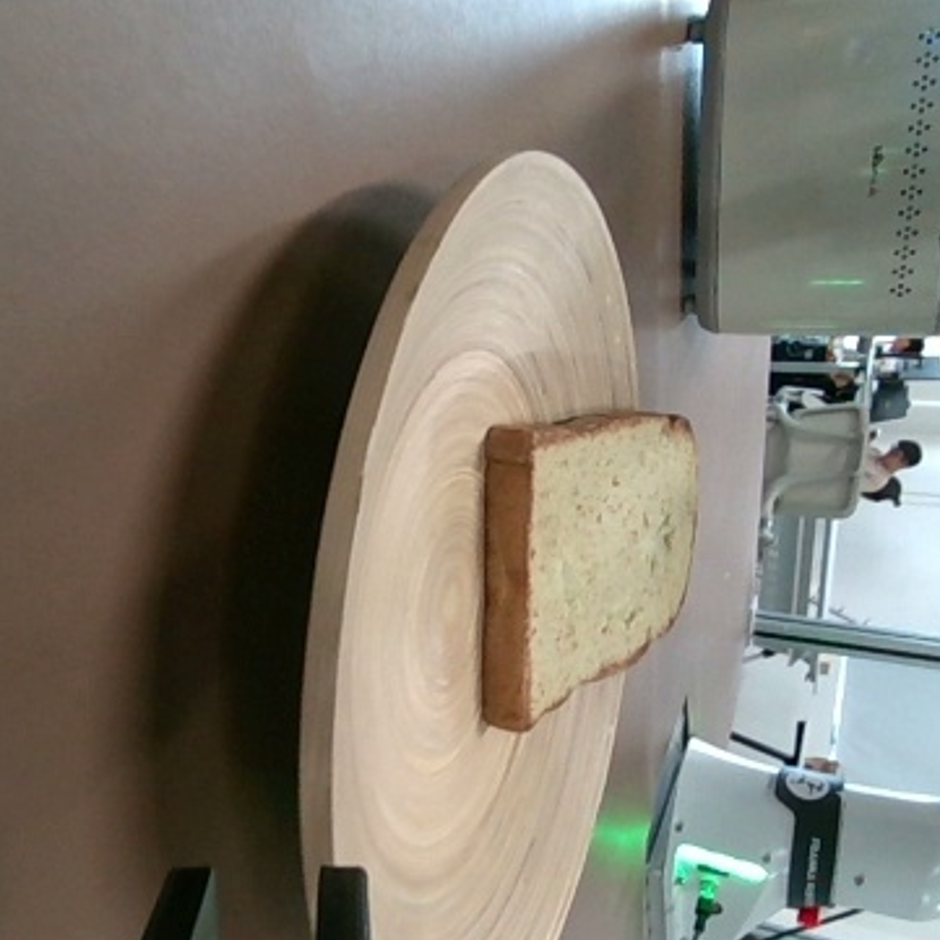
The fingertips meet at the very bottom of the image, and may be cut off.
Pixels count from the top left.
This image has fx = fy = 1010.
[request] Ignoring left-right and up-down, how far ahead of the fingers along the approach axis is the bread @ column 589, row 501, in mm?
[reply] 227 mm
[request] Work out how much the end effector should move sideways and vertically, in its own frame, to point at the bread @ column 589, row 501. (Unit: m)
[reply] 0.108 m to the right; 0.059 m up
